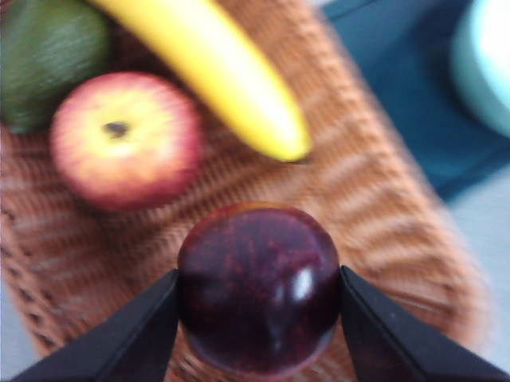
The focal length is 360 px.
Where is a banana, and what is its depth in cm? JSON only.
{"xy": [215, 71], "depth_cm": 19.1}
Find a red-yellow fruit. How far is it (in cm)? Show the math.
Position in the image: (123, 139)
Opposite edges: (52, 154), (199, 126)
Span in pixels = √((199 - 52)² + (154 - 126)²) = 150 px
True span ≈ 6.9 cm
Distance = focal length × true span / span in pixels = 360 × 6.9 / 150 = 16.6 cm
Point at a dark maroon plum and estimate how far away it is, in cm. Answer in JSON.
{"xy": [259, 287], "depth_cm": 10.0}
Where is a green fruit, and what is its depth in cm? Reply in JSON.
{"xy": [48, 59], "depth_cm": 17.9}
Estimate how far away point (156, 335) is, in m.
0.10
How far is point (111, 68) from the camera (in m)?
0.20
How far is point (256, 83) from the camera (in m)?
0.20
